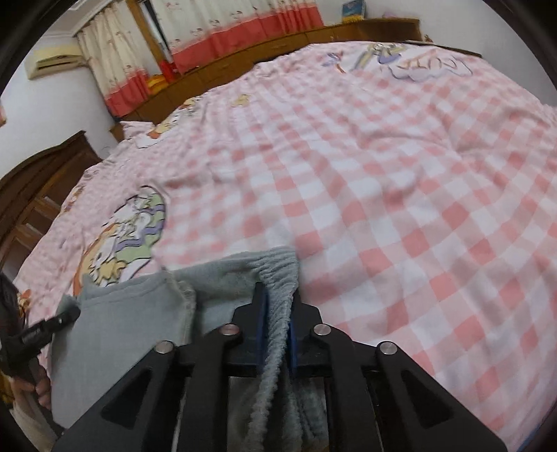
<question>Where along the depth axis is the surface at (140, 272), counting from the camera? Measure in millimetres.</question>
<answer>191 millimetres.</answer>
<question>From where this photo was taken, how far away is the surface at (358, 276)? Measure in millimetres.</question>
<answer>111 millimetres.</answer>
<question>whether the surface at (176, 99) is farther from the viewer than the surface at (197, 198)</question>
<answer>Yes.</answer>
